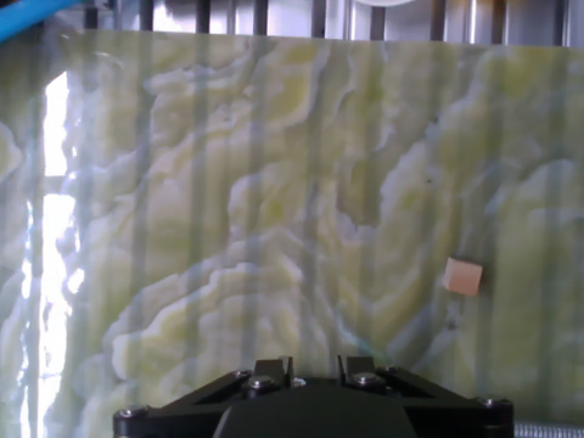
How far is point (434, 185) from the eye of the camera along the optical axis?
1.136 feet

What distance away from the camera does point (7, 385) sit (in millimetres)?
387

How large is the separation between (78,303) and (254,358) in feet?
0.409

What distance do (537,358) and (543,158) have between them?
0.126 meters

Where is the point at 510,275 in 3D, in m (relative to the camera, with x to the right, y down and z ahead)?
(0.138, 0.036, 0.342)

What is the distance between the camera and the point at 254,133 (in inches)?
14.20

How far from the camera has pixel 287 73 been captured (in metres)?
0.357

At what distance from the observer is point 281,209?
14.17 inches

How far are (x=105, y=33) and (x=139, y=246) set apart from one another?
0.469ft

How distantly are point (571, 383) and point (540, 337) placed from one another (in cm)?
3.4

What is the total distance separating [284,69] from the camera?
35.7cm

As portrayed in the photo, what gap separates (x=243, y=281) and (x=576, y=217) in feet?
0.707

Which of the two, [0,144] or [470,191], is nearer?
[470,191]

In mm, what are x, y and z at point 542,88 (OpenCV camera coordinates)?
(157, -82, 337)

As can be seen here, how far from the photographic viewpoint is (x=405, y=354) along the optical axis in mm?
352

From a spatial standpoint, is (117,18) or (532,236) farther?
(117,18)

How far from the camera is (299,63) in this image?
1.167ft

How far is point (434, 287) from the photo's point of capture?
1.143 ft

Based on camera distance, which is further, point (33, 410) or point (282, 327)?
point (33, 410)

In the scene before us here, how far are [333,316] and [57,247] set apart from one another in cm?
19.1

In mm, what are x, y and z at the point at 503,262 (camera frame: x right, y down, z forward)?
(134, 27, 343)
